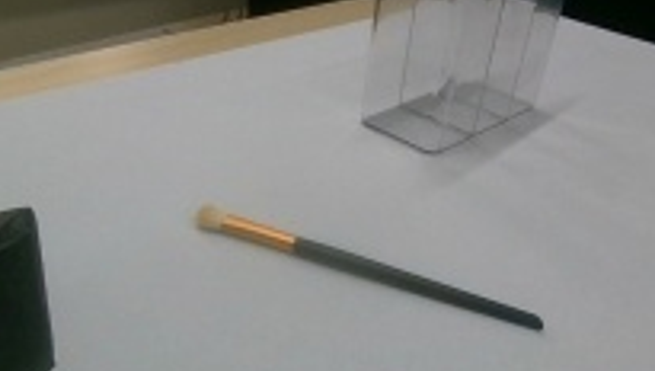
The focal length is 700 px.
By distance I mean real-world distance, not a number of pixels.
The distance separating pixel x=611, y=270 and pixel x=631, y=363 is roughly 0.063 m.
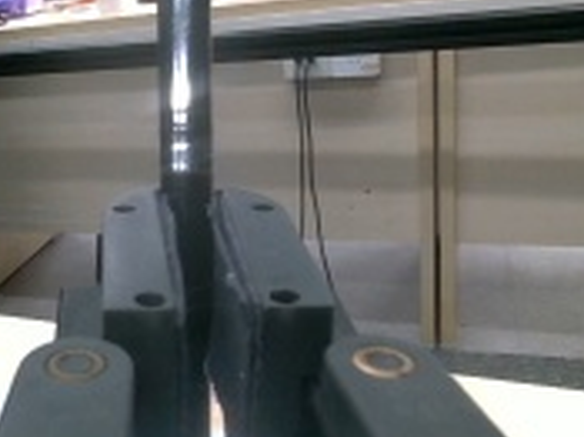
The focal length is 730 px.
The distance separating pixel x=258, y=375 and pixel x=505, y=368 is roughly 1.552 m.
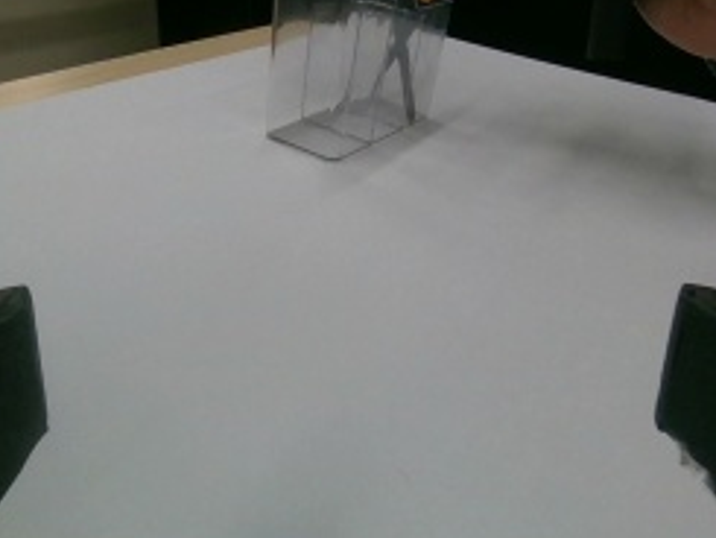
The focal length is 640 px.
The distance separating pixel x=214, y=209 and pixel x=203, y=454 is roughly 0.160 m.
